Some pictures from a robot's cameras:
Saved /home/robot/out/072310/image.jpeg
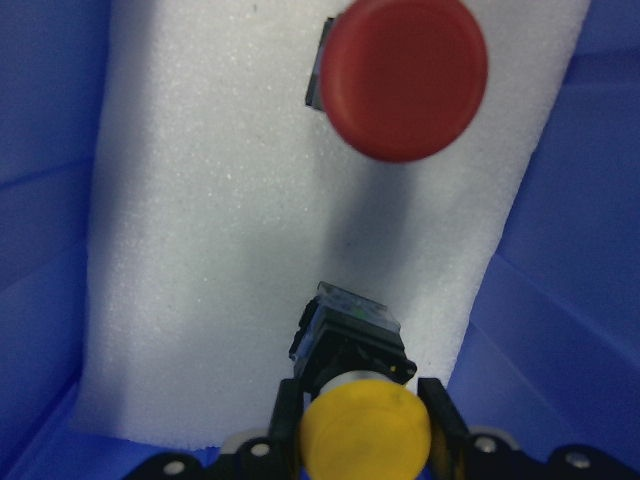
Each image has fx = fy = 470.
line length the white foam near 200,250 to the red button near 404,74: 13.9 cm
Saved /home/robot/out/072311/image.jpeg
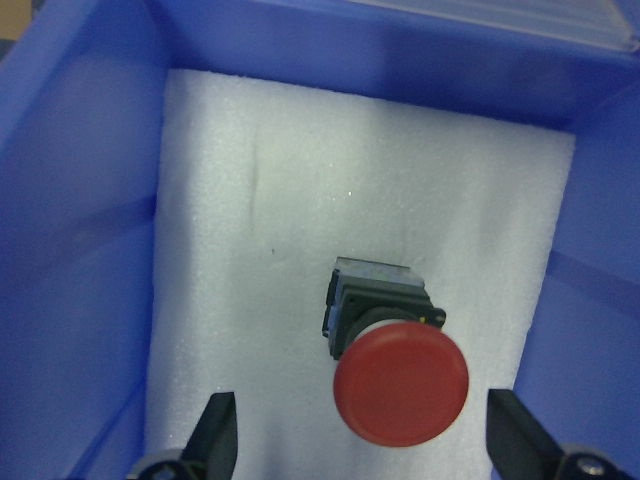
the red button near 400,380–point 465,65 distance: 11.5 cm
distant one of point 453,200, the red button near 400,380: point 453,200
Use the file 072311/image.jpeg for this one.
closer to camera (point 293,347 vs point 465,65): point 465,65
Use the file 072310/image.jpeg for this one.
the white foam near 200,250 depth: 21.2 cm
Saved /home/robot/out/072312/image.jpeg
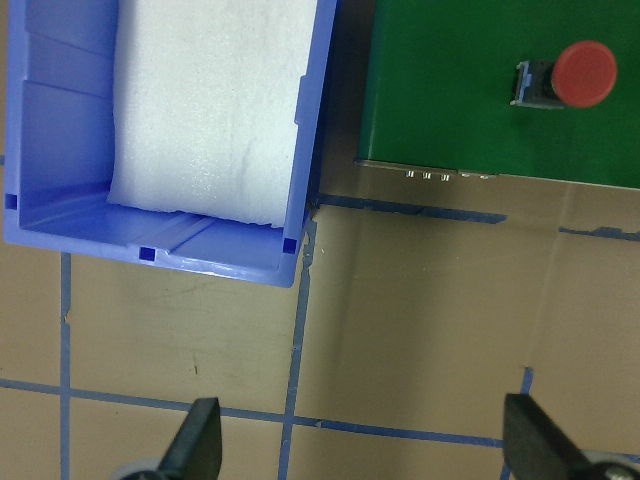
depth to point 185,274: 47.7 cm
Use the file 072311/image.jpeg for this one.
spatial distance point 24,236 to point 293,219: 10.7 cm
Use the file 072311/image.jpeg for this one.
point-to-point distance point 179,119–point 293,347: 11.5 cm
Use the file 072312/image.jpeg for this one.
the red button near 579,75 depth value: 29.9 cm
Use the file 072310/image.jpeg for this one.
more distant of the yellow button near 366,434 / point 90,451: point 90,451
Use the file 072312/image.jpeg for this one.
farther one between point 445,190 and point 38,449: point 38,449
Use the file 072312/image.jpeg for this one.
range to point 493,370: 49.4 cm
